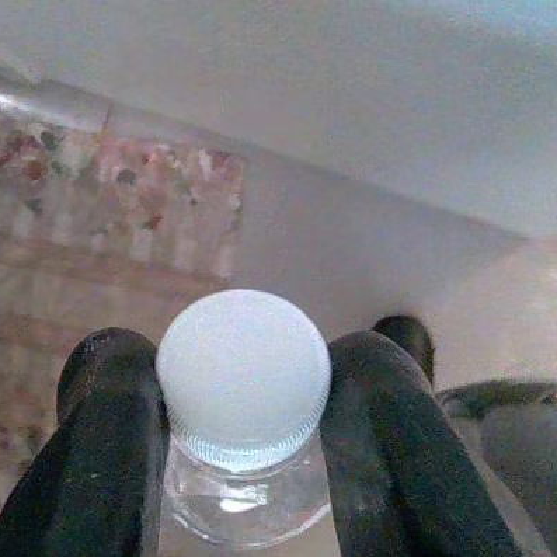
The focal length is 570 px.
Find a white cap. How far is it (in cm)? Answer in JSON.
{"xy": [243, 358], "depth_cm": 8.9}
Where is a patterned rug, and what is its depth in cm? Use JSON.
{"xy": [65, 232], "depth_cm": 67.8}
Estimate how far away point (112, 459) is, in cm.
6.5
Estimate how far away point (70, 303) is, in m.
0.686
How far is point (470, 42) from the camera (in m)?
0.271
